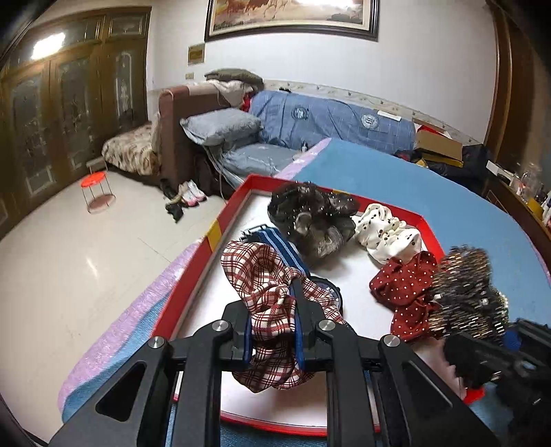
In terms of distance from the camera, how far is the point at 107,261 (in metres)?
1.12

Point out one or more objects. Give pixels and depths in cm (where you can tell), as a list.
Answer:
- glass cabinet doors (48, 45)
- floor (90, 264)
- red tray (238, 203): 25.0 cm

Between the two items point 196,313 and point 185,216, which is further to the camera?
point 185,216

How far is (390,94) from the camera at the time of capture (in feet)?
4.41

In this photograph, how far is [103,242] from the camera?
4.092 feet

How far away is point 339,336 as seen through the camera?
0.07 m

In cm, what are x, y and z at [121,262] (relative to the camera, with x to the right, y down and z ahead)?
(-101.3, 21.9, 113.2)

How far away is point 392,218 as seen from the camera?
0.23m

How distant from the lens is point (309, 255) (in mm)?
188

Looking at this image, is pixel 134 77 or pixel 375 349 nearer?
pixel 375 349

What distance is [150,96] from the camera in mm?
2494

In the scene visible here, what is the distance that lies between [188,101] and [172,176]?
641mm

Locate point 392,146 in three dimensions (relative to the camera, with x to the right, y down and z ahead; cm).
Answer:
(89.2, -62.6, 133.4)

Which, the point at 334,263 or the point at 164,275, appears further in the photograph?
the point at 334,263

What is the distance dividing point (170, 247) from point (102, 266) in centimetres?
54.2

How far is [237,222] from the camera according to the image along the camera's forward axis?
24.1cm

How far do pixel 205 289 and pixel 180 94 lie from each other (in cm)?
159.8

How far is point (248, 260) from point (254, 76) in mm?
2190
